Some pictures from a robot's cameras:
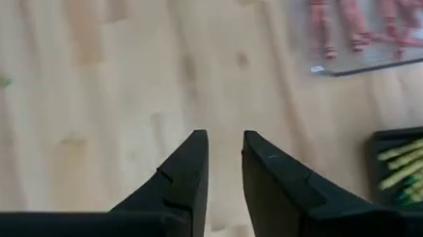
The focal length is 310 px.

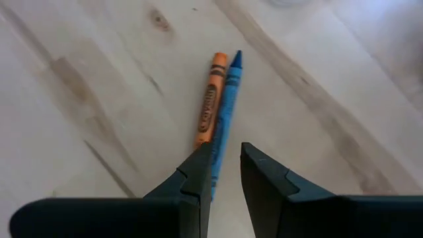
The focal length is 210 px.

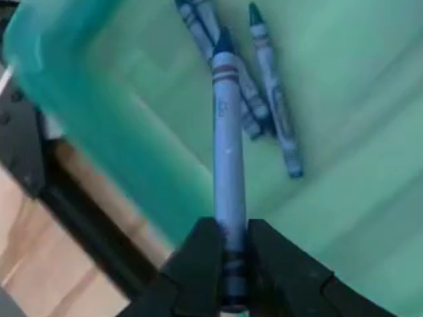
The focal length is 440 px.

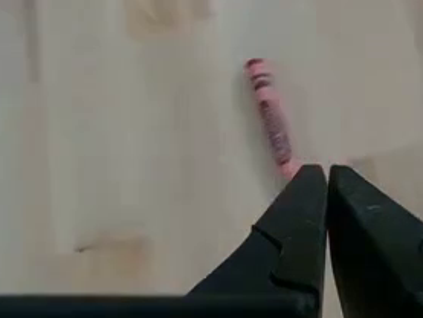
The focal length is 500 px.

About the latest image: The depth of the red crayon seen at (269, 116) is 212 mm.
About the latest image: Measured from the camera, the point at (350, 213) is 83 mm away.
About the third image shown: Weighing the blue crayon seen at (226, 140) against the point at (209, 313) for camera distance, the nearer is the point at (209, 313).
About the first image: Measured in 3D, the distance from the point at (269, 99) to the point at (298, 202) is 335 mm.
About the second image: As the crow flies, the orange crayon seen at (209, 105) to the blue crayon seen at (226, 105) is 10 mm.
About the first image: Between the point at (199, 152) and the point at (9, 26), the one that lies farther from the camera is the point at (9, 26).
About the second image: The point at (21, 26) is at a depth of 136 mm.
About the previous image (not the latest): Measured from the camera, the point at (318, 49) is 218 mm away.
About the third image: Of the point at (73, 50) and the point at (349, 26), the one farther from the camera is the point at (73, 50).
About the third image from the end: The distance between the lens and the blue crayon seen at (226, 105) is 128 mm.
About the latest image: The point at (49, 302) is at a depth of 40 mm.
